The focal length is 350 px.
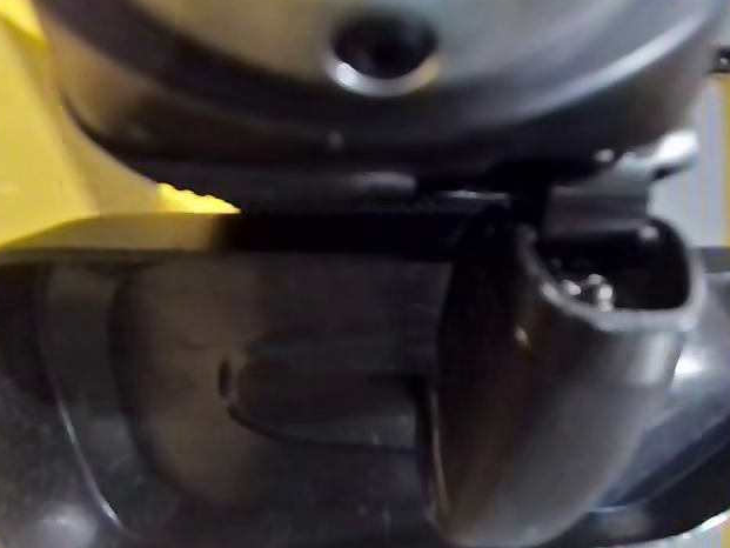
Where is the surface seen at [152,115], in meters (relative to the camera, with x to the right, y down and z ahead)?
(-0.028, -0.021, 0.049)

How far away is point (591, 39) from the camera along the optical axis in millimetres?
39

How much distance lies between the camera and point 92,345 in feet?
0.365

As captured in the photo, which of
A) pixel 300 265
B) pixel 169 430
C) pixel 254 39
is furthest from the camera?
pixel 169 430

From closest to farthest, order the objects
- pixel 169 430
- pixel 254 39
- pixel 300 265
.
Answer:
pixel 254 39, pixel 300 265, pixel 169 430

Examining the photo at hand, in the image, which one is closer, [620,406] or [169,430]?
[620,406]

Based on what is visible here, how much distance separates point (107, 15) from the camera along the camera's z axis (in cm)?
4.2

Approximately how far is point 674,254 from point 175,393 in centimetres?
13.0

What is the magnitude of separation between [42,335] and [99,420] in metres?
0.034

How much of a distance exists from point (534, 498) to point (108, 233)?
0.364 ft

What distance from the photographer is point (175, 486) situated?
12.7 centimetres

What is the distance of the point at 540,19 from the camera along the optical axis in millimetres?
39

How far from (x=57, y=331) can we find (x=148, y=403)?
3.4cm

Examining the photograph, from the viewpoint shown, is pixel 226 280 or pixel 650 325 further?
pixel 226 280

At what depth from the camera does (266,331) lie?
0.330 ft

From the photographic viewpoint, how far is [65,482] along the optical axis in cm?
11.5

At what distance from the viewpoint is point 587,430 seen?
1.99 inches

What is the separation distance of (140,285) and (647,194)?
117 millimetres

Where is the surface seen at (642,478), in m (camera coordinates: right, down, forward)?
(0.117, 0.086, 0.138)

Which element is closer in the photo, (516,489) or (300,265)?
(516,489)

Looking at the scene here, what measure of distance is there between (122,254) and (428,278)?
7.2cm

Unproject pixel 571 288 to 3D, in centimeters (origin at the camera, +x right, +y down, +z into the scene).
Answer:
(2.9, 0.2, 4.9)

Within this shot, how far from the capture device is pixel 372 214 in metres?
0.080
